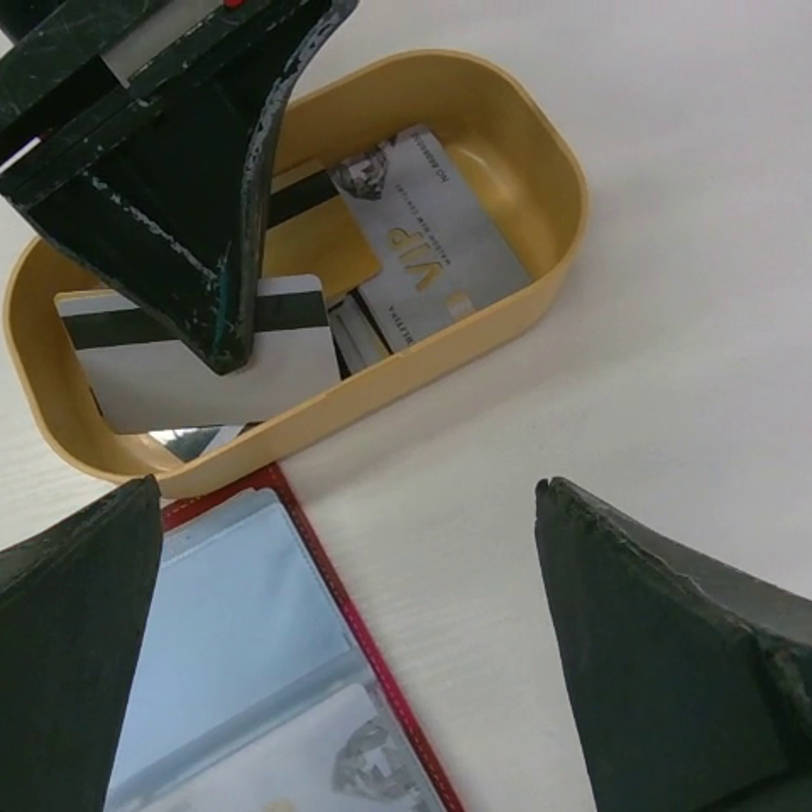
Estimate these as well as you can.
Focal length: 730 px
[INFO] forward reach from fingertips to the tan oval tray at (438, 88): 17.5 cm
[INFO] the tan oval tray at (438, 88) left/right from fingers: 3.2 cm to the right
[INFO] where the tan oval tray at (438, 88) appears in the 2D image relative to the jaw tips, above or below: above
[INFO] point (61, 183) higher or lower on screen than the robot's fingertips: higher
